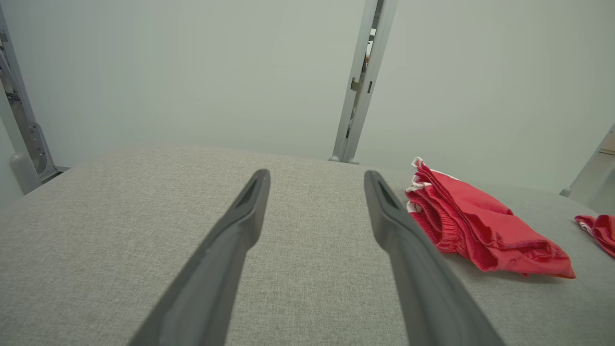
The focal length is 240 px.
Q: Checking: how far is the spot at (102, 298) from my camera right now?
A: roughly 7.3 inches
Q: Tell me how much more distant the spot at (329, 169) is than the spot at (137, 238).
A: roughly 8.0 inches
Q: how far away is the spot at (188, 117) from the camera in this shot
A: roughly 29.1 inches
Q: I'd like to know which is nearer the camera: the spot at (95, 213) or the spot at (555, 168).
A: the spot at (95, 213)
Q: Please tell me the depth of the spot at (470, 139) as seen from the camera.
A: roughly 31.6 inches
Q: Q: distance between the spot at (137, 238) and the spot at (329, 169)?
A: roughly 12.1 inches
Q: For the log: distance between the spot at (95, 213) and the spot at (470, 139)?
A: roughly 38.8 inches
